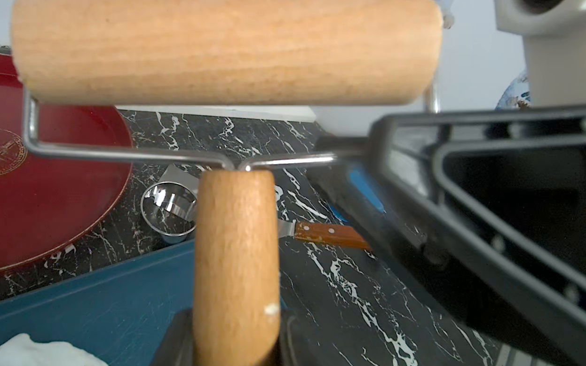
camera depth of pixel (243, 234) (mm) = 79
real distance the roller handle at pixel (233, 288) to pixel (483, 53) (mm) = 647
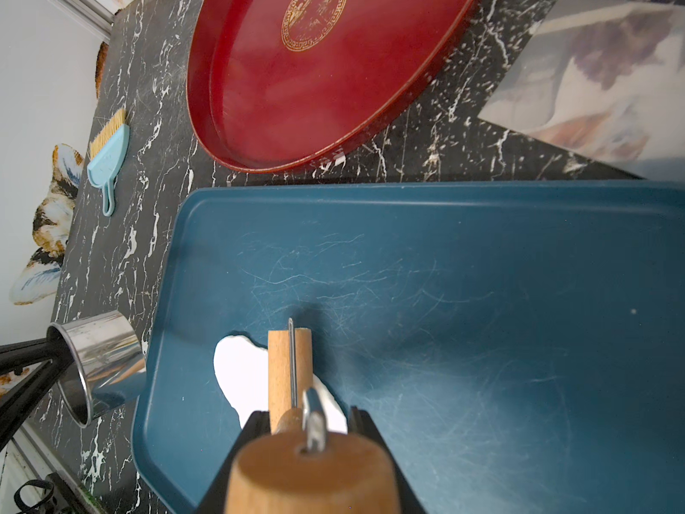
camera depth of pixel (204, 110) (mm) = 285
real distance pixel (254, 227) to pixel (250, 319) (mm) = 71
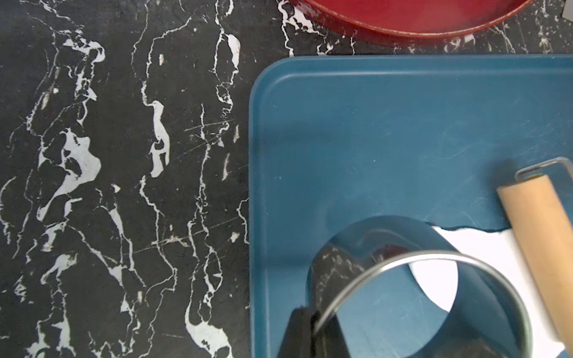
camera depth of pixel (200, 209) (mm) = 201
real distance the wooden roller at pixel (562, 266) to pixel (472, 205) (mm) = 60
